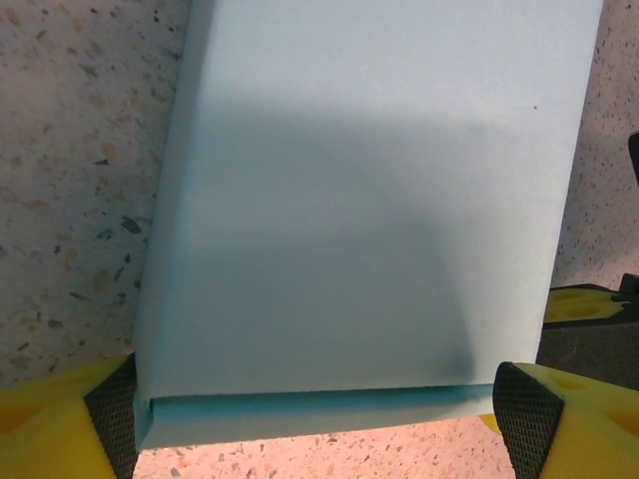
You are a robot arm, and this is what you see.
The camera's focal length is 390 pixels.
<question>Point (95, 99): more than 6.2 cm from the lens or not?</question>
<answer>Yes</answer>
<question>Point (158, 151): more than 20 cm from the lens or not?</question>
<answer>No</answer>
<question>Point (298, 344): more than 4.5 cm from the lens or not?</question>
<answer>Yes</answer>
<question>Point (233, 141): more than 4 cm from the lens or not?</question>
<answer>Yes</answer>
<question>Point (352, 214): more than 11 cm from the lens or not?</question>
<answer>No</answer>
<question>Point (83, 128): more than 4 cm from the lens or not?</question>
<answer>Yes</answer>
